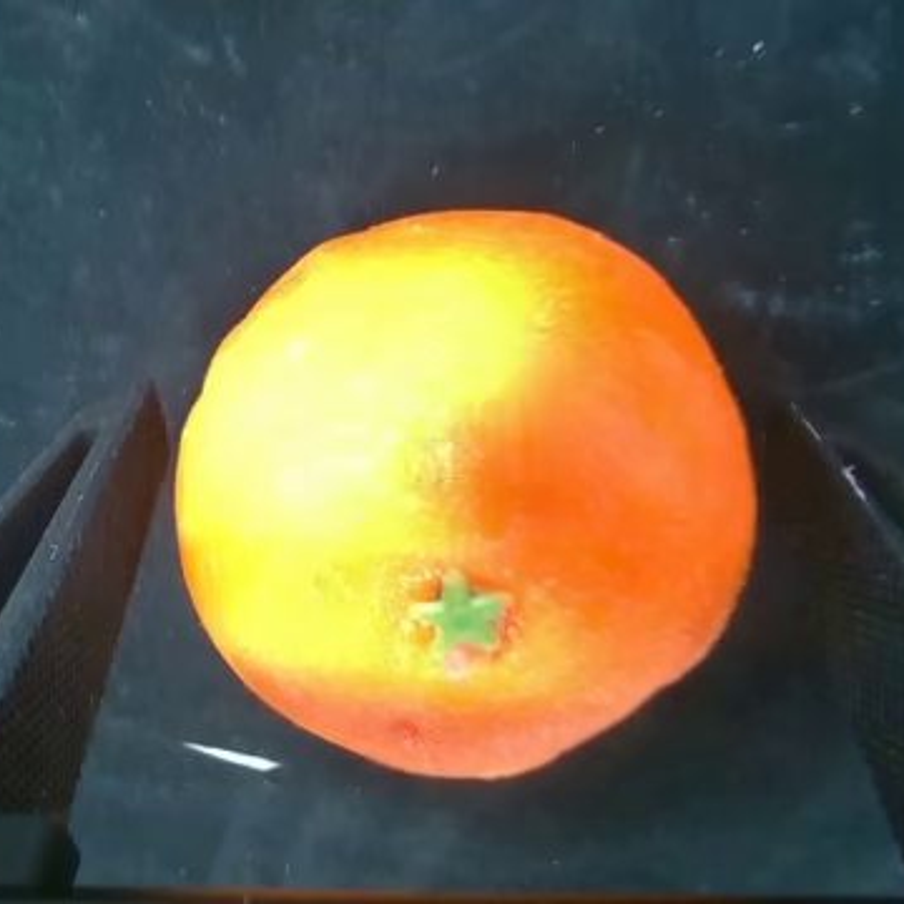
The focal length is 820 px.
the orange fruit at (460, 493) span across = 6.6 centimetres.
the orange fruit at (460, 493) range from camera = 8.1 centimetres.
